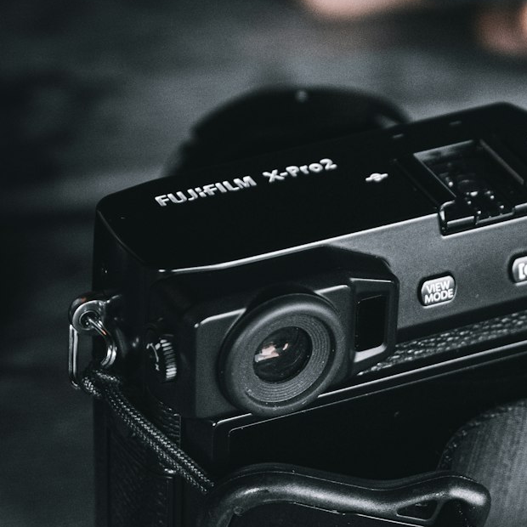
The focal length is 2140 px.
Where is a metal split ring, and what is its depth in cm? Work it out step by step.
Pixel: (88, 326)
Edges: (78, 388), (91, 297)
Apparent span = √((91 - 78)² + (388 - 297)²) = 92 px
Physical span ≈ 1.5 cm
Depth = focal length × physical span / apparent span = 2140 × 1.5 / 92 = 34.9 cm
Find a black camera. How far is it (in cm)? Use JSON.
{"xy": [423, 316], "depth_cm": 35.0}
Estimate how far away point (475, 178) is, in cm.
35.4
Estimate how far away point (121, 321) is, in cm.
34.0
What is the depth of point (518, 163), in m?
0.357
